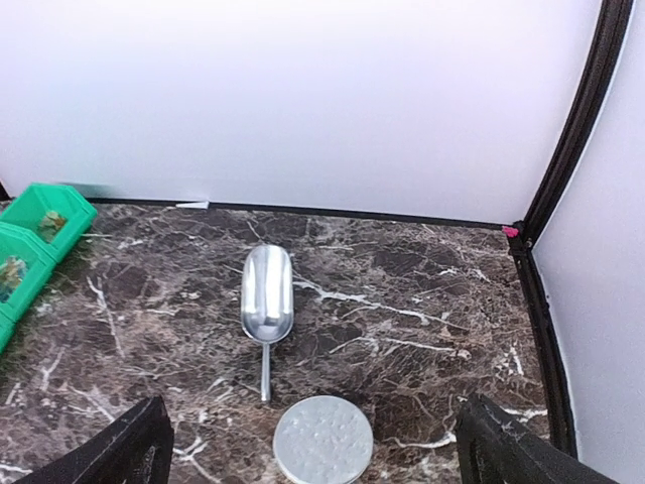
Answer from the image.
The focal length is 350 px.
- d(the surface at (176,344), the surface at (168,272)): 0.12 m
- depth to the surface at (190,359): 0.37 m
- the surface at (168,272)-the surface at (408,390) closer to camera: the surface at (408,390)
